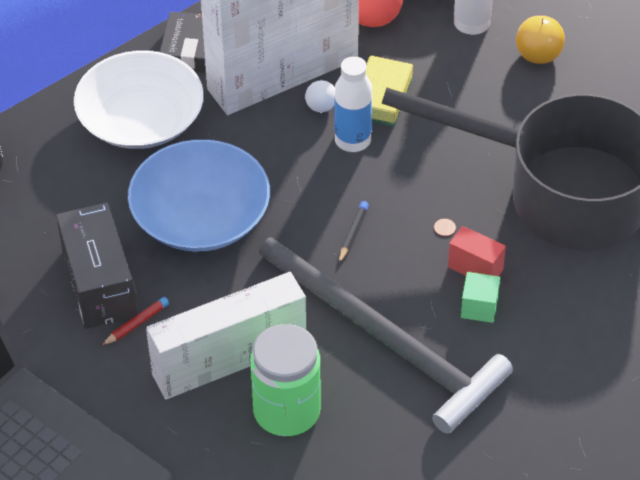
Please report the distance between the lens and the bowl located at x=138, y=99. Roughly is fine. The depth is 2.5 meters.
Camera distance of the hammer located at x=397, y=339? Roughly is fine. Roughly 2.2 meters from the viewpoint.
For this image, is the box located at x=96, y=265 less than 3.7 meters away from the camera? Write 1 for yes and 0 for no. 1
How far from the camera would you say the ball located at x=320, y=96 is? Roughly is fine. It's about 2.5 meters away.
